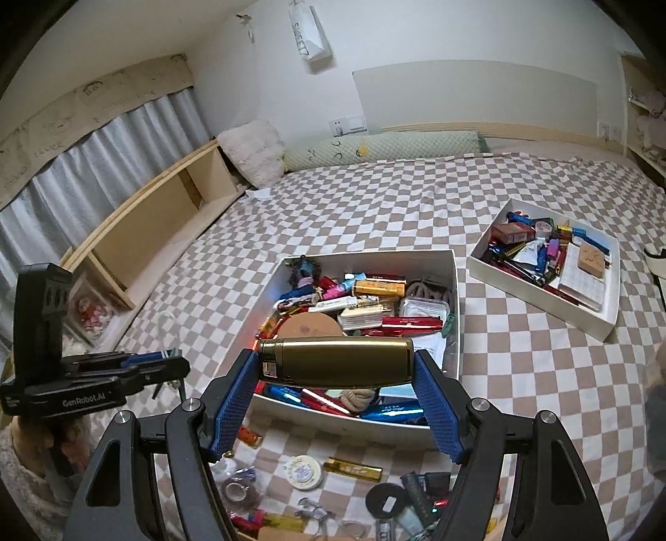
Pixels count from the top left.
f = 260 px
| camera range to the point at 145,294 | 70.1 centimetres |
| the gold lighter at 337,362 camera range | 10.8 centimetres |
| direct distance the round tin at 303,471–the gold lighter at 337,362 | 27.9 centimetres |
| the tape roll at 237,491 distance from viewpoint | 25.0 centimetres |
